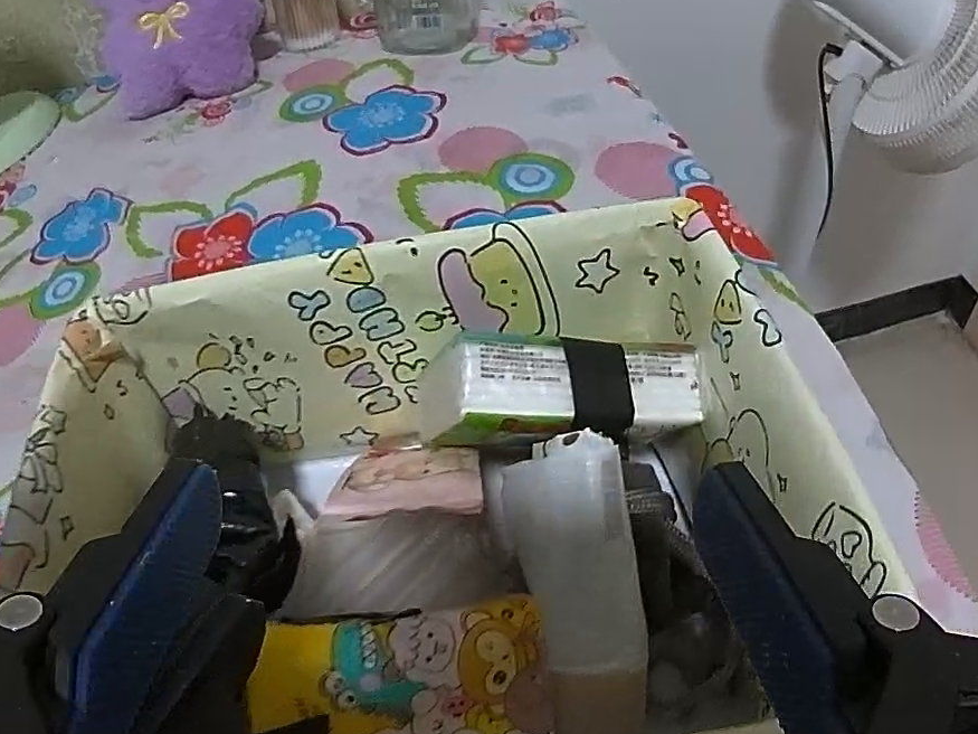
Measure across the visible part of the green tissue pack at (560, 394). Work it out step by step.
Physical size: about 2.4 cm
Edge pixels: (560, 340), (560, 431)
Size in pixels = 431 - 340 = 91 px
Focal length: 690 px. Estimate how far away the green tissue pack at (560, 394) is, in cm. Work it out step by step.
Distance = focal length * physical size / size in pixels = 690 * 2.4 / 91 = 18.2 cm
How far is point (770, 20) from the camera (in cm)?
70.4
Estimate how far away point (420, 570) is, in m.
0.169
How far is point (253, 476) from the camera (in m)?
0.191
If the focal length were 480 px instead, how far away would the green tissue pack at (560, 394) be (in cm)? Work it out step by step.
Distance = focal length * physical size / size in pixels = 480 * 2.4 / 91 = 12.7 cm
